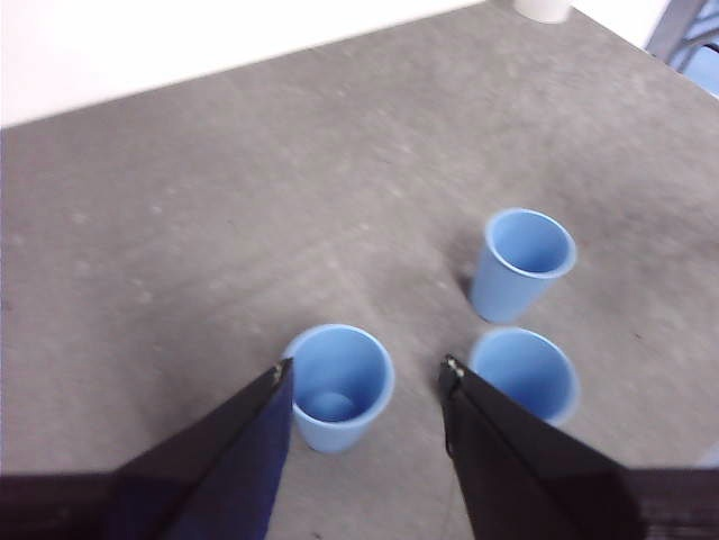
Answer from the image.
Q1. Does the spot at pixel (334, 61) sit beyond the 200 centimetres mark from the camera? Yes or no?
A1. no

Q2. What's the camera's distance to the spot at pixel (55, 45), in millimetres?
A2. Close to 625 millimetres.

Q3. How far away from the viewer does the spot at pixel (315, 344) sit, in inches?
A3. It's roughly 16.3 inches from the lens.

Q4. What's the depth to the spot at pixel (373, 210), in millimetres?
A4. Maybe 636 millimetres.

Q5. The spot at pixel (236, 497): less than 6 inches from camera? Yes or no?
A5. yes

